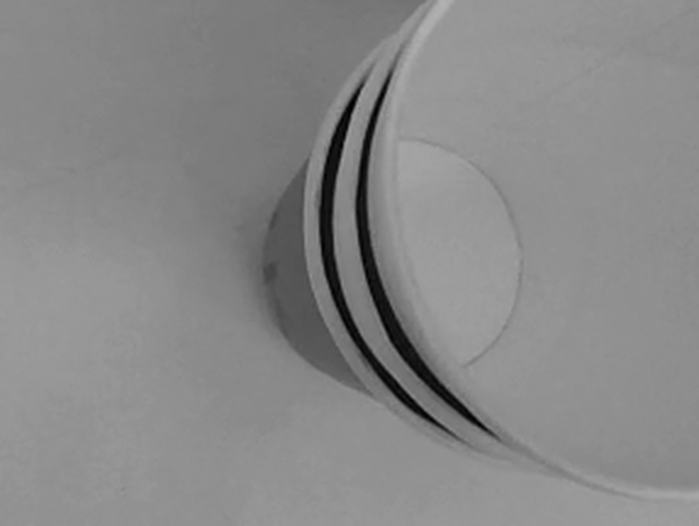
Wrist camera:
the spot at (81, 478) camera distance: 26 cm
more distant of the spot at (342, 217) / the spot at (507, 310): The spot at (507, 310)
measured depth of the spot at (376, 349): 16 cm
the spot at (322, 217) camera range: 17 cm
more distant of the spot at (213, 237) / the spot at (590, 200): The spot at (213, 237)
